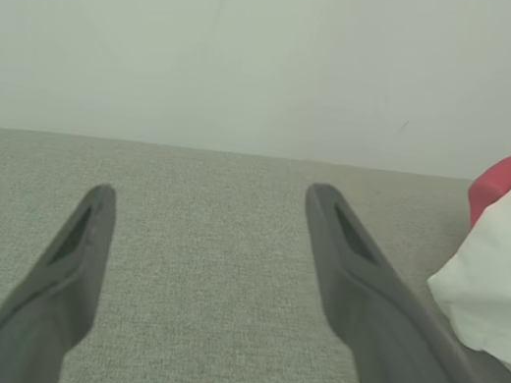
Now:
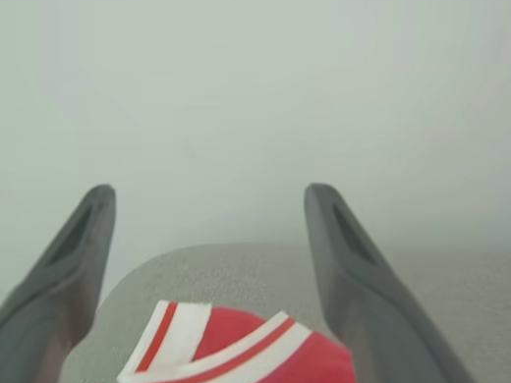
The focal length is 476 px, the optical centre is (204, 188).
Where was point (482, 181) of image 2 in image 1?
[195, 100]
